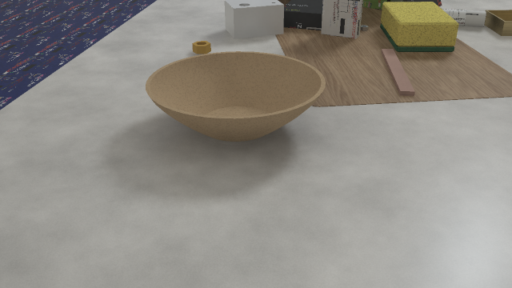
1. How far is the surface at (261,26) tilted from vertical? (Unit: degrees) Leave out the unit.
0
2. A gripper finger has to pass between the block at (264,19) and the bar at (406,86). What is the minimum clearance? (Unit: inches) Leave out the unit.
5.4
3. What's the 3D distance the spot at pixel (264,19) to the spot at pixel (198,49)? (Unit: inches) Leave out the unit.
4.2
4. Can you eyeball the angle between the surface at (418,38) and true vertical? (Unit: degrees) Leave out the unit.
0
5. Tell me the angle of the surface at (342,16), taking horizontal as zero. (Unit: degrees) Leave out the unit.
90
